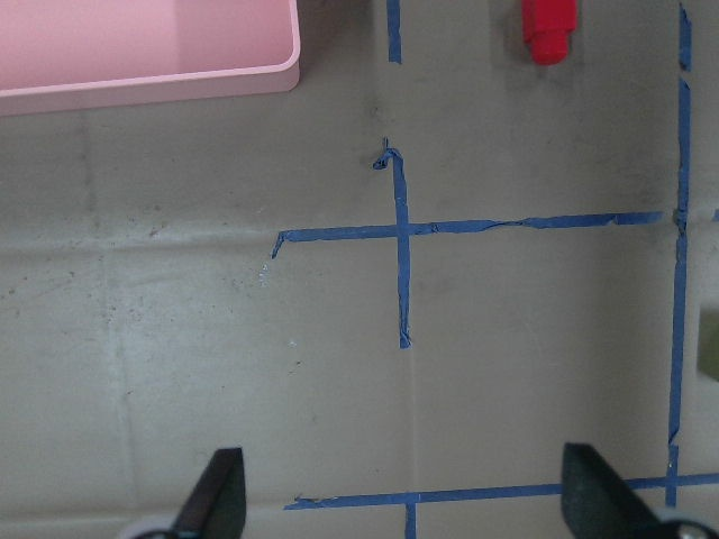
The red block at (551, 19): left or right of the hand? Right
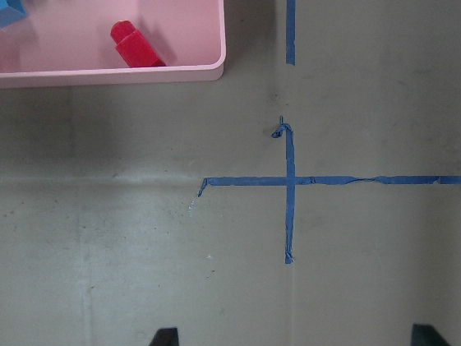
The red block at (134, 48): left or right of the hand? Left
